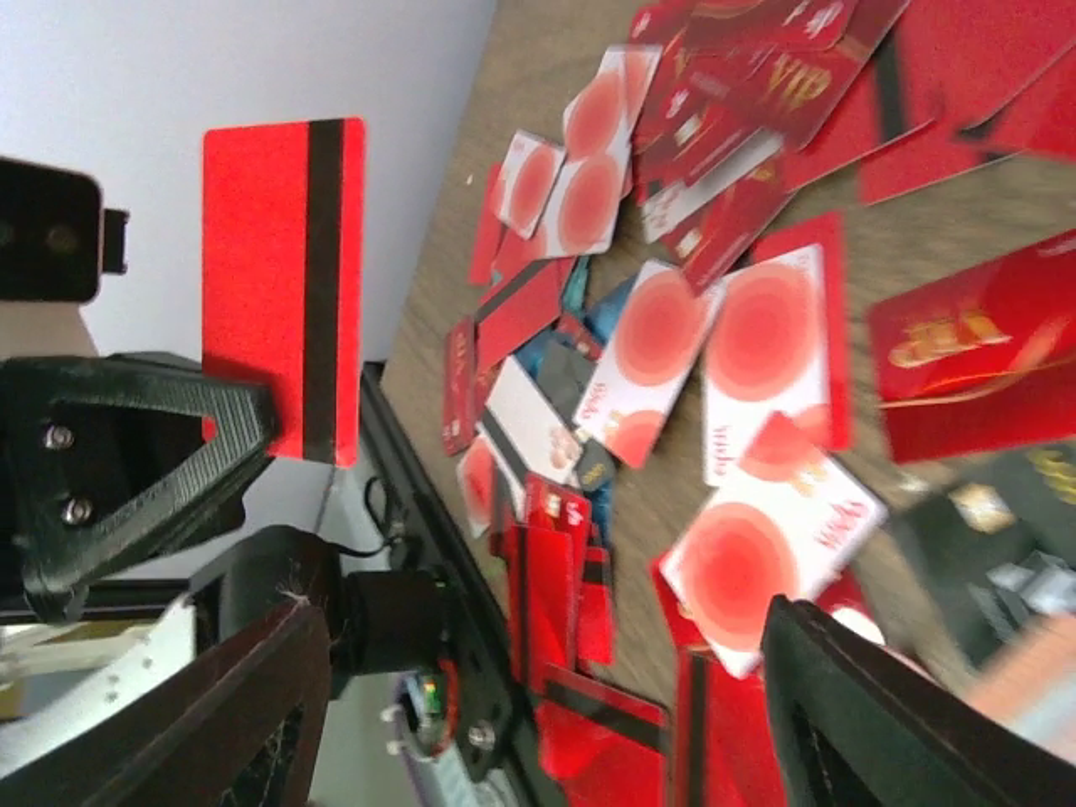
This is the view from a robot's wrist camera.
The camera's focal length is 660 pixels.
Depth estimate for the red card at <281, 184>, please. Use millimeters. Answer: 163 mm
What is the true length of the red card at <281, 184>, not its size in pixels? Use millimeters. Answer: 83 mm
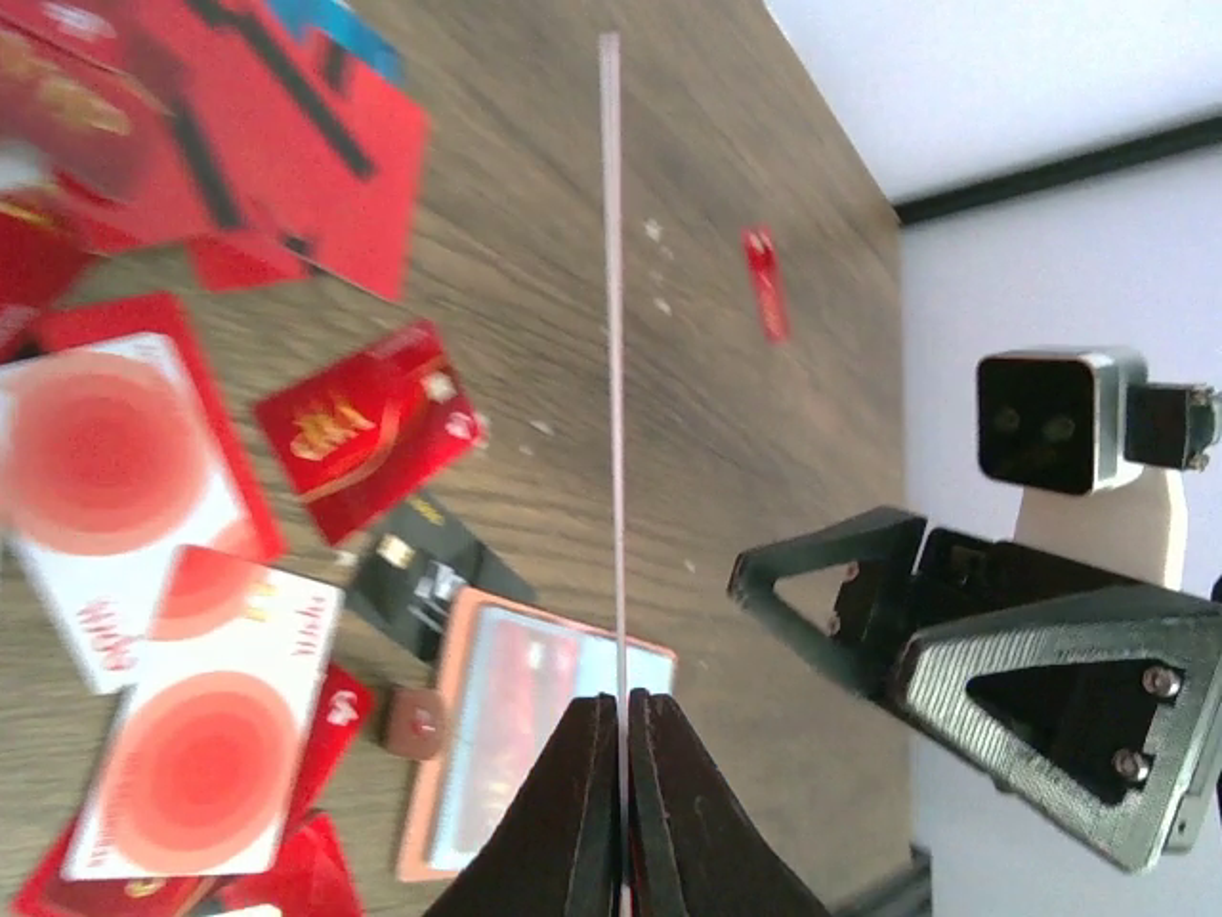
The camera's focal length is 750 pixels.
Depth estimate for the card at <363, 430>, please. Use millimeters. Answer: 264 mm
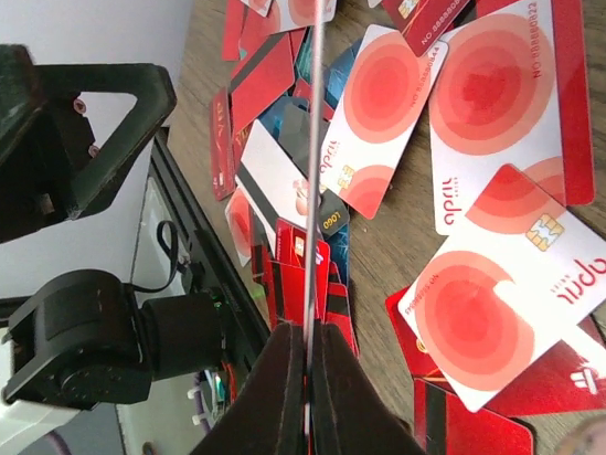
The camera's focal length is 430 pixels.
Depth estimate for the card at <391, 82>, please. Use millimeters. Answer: 204 mm
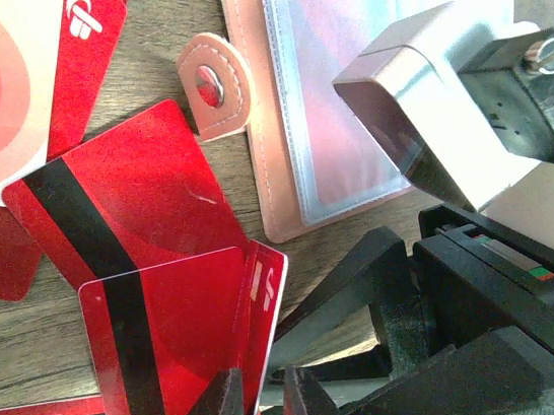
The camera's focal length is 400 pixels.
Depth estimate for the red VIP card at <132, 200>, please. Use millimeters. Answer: 116 mm
